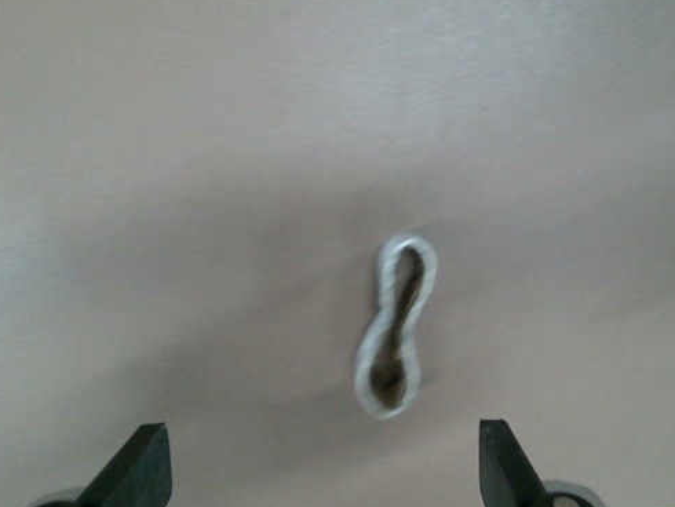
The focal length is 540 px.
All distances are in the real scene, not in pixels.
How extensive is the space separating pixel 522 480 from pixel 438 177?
0.126 meters

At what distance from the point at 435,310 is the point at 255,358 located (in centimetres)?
7.9

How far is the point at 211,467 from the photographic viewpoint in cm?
23.9

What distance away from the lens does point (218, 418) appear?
9.24 inches

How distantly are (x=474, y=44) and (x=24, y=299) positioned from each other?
0.690ft

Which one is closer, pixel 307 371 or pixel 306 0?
pixel 306 0

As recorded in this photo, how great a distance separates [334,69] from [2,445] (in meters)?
0.216

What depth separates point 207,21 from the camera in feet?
0.665

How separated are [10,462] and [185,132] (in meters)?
0.165

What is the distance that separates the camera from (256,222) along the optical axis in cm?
21.7

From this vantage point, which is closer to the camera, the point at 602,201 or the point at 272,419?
the point at 602,201

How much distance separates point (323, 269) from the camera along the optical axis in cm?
22.1

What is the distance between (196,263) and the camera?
221 mm

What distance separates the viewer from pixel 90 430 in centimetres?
23.7

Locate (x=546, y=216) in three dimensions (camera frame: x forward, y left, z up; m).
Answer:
(0.214, -0.085, 0.015)

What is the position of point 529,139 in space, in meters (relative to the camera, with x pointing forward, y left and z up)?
(0.208, -0.077, 0.045)

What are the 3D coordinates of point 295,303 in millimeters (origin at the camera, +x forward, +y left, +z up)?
(224, 17, -21)

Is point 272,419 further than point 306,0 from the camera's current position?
Yes

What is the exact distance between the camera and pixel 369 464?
0.237 meters

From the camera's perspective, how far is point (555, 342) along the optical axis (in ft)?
0.736

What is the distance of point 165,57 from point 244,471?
17.7 cm
